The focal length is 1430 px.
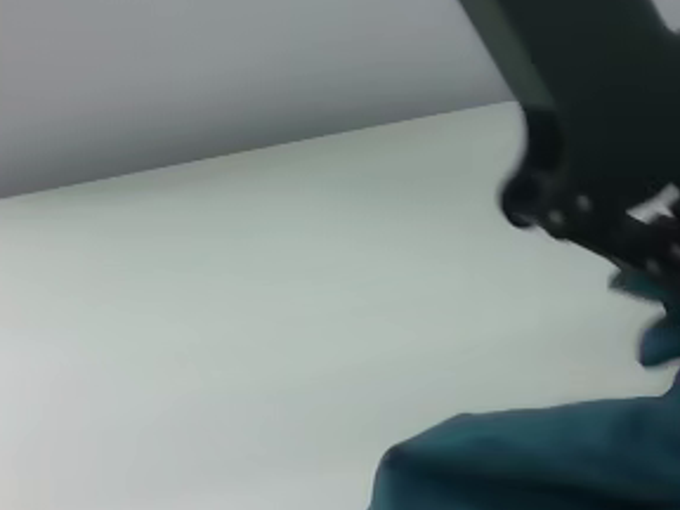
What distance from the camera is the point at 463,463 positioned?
52.8 cm

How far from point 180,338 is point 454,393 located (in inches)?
5.38

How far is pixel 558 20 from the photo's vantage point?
449mm

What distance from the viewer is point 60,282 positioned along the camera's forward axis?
2.353 feet

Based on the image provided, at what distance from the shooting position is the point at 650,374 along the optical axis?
590 millimetres

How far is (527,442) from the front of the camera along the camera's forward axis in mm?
532

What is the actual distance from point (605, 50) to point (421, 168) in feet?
1.08

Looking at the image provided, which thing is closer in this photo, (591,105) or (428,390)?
(591,105)

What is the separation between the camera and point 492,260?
0.69m

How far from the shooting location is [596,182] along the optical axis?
1.582 feet

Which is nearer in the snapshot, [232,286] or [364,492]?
[364,492]

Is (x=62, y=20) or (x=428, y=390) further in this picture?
(x=62, y=20)

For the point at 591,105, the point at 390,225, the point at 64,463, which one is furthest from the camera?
the point at 390,225

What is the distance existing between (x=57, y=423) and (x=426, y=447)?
0.554 ft

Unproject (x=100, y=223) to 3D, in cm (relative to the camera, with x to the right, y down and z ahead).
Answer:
(-13.0, -1.7, 77.1)

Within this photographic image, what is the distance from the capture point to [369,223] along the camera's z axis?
0.74 m

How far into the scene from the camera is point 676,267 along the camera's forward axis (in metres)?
0.51

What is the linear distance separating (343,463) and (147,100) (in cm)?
33.8

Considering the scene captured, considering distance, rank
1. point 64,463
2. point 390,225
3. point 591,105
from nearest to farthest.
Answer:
point 591,105, point 64,463, point 390,225

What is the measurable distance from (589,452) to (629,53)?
0.501 ft

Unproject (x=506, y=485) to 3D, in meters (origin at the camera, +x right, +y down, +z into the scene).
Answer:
(0.061, 0.084, 0.525)

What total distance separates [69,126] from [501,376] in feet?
1.13

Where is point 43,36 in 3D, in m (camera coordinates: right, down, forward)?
(-0.166, -0.123, 0.800)
